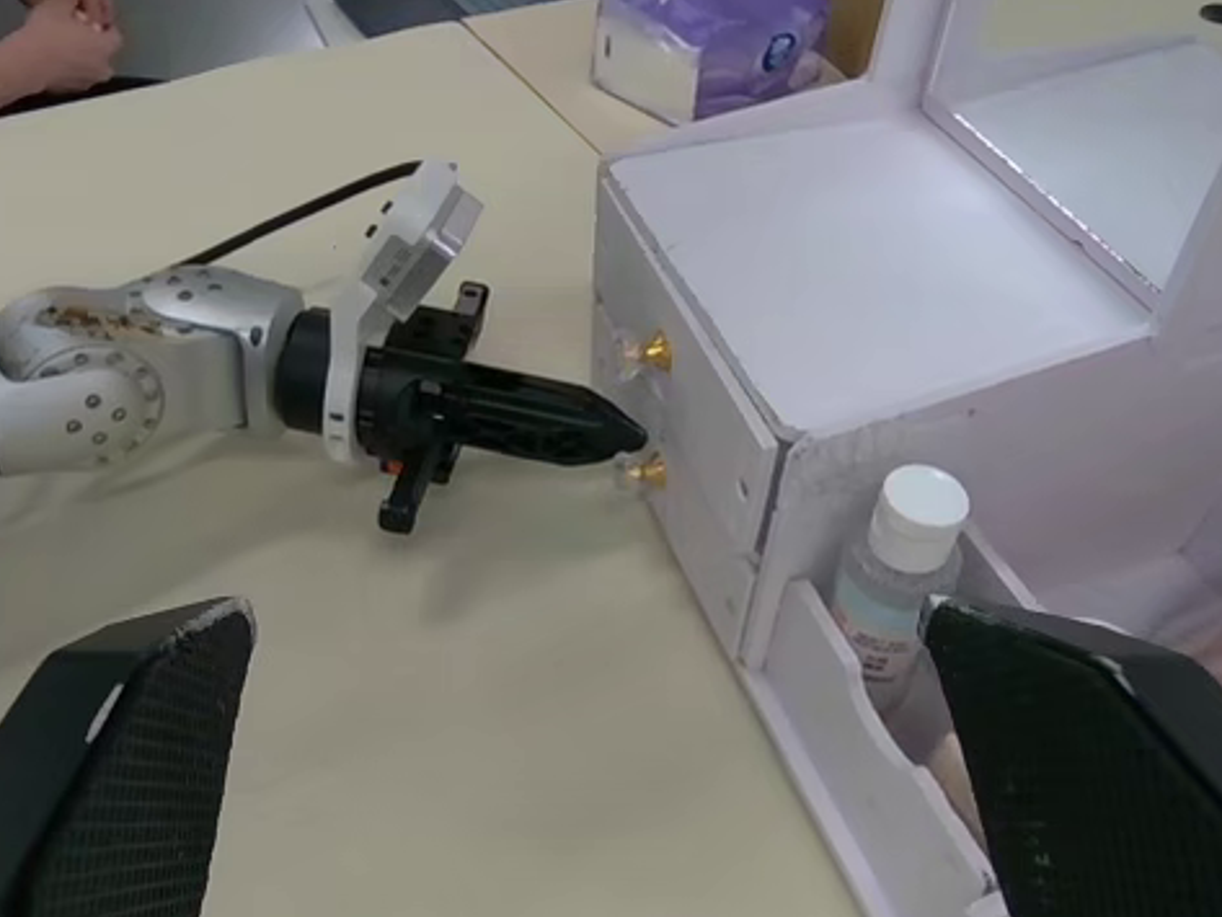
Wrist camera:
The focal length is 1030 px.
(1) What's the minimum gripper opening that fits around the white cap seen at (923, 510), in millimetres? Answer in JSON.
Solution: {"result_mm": 21}
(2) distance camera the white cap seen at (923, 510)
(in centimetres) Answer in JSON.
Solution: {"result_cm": 26.1}
